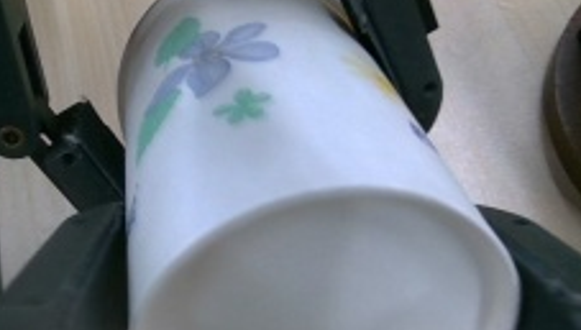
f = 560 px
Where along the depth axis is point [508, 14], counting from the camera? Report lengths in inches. 7.7 in
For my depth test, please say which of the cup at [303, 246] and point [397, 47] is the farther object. point [397, 47]
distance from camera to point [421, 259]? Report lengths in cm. 6.4 cm
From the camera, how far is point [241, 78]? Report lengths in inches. 3.0 in
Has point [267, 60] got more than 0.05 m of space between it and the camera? yep
